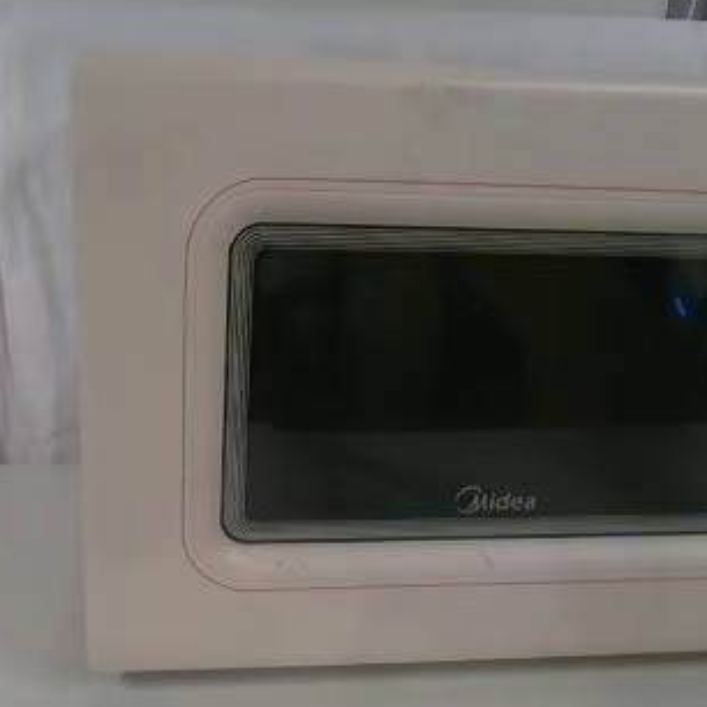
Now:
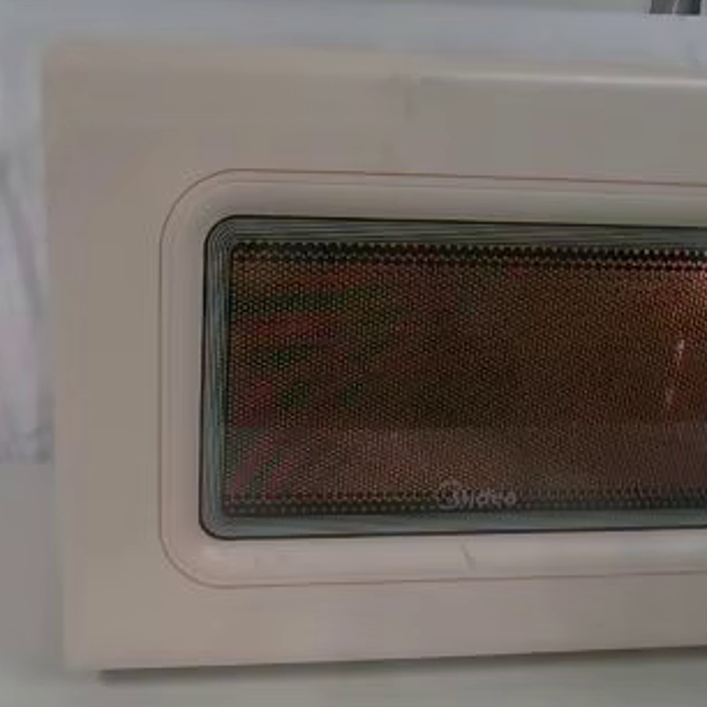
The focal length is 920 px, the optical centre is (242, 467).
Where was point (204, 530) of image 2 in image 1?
[226, 533]
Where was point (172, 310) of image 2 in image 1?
[195, 316]
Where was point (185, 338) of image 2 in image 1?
[208, 344]
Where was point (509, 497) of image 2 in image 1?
[528, 503]
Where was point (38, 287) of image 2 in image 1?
[56, 292]
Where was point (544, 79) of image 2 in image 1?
[565, 88]
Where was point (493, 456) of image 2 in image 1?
[512, 461]
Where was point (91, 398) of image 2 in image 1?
[114, 403]
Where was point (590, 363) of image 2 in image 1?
[609, 370]
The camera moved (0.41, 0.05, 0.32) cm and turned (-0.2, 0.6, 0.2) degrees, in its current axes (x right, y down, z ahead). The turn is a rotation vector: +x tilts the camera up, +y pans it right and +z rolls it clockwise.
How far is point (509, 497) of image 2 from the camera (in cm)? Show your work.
Same point in image 1: (528, 503)
Lens distortion: small
Without the rotation = (528, 503) rotated by (0.2, -0.6, -0.2) degrees = (518, 499)
Disparity in x = 518 - 509 = 9 px, too small to triangulate
Depth ≈ 37.2 cm
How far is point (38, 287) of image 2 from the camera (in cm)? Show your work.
Same point in image 1: (56, 292)
Lens distortion: small
Without the rotation = (56, 292) rotated by (0.2, -0.6, -0.2) degrees = (45, 289)
Disparity in x = 45 - 38 = 7 px, too small to triangulate
Depth ≈ 65.1 cm
